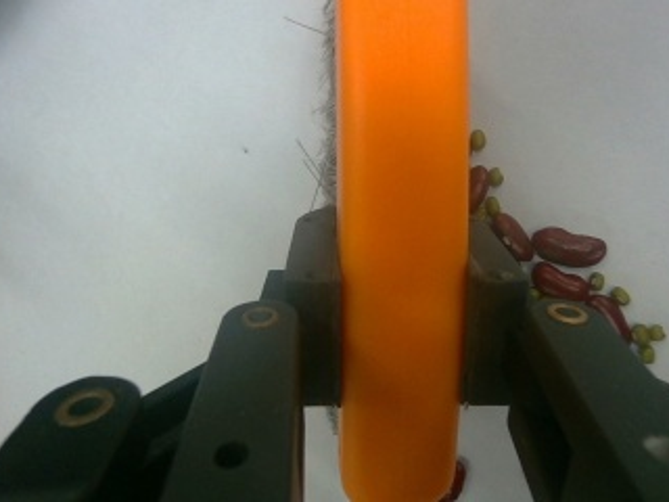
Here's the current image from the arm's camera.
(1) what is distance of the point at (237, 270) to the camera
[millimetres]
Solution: It's about 160 millimetres away.
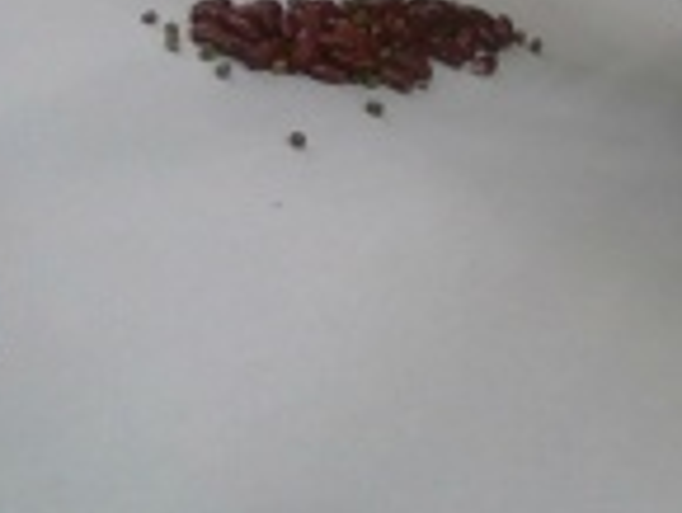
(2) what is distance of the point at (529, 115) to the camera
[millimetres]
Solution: It's about 339 millimetres away.
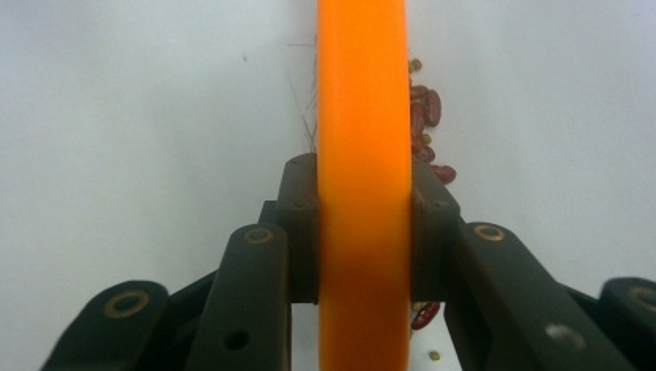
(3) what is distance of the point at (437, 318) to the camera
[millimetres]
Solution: It's about 150 millimetres away.
